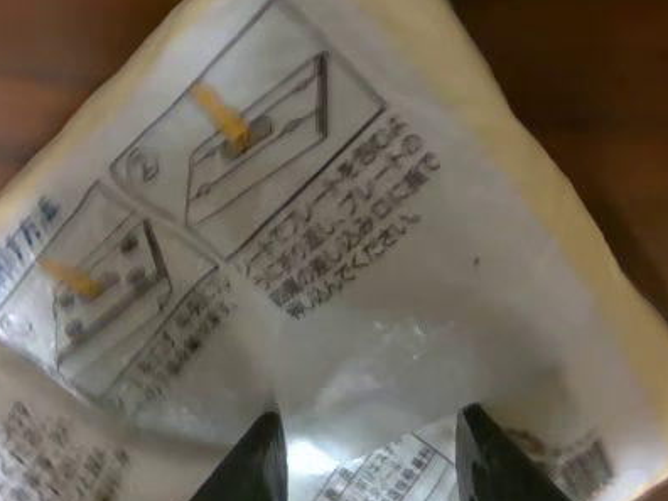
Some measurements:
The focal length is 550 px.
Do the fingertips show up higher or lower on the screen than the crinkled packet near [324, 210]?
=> lower
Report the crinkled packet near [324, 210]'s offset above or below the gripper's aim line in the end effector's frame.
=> up: 0.038 m
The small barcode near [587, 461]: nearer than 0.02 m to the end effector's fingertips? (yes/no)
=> no
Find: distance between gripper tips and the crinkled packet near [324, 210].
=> approximately 0.044 m
